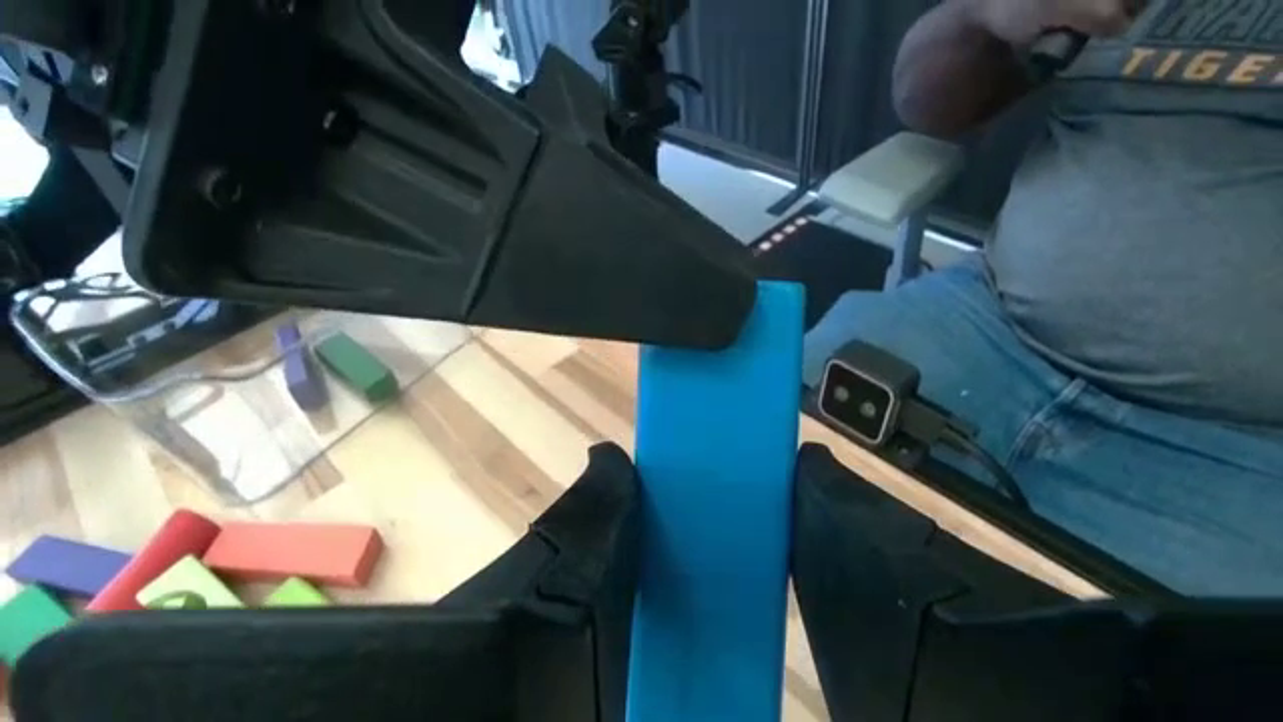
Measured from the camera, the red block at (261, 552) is 35 centimeters away.
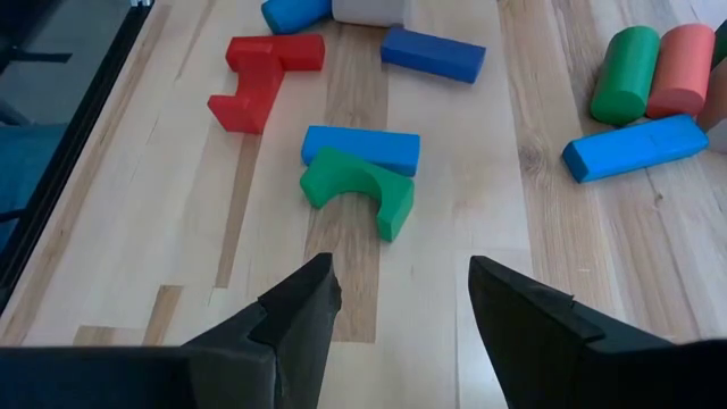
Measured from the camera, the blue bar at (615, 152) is 22 centimeters away.
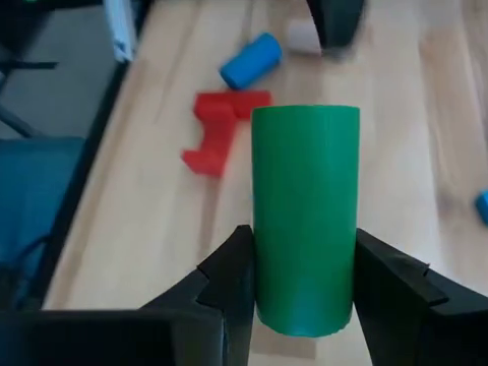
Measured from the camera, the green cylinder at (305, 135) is 8 centimeters away.
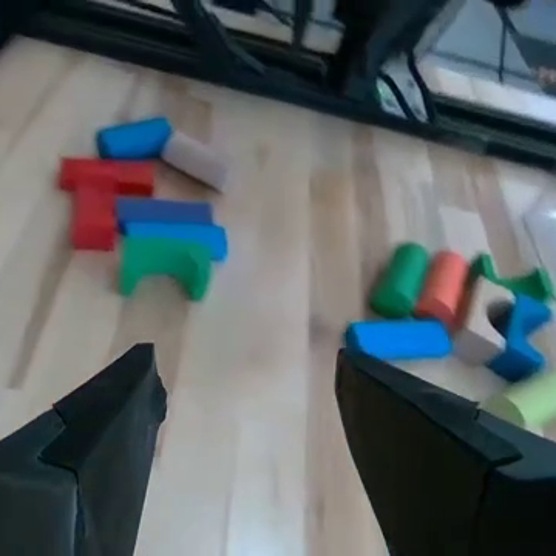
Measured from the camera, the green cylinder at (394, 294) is 37 centimeters away.
